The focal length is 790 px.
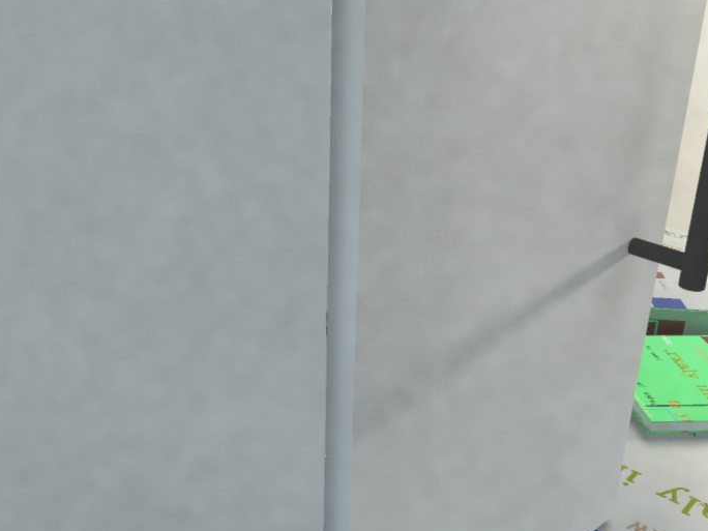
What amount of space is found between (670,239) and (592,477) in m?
0.539

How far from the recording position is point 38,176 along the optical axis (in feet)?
0.716

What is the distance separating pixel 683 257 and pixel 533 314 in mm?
75

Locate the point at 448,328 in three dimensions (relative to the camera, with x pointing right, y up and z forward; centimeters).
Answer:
(3.4, -2.3, 28.3)

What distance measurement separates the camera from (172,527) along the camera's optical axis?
272mm

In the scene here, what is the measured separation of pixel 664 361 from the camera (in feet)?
1.949

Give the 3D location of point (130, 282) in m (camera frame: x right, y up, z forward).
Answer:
(-0.067, -0.005, 0.235)

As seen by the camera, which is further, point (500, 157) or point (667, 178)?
point (667, 178)

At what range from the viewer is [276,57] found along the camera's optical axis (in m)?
0.220

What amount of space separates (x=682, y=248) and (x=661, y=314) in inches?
9.32

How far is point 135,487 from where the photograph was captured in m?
0.262

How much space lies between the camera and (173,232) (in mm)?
232

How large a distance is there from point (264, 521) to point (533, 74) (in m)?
0.183

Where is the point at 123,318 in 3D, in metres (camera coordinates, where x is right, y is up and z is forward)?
(-0.070, -0.016, 0.239)

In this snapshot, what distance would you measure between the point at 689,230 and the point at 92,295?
0.242 metres

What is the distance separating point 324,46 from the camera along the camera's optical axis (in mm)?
221

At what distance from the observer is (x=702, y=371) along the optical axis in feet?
1.911

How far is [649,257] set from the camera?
0.350 meters

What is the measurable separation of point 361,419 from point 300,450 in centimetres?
2.5
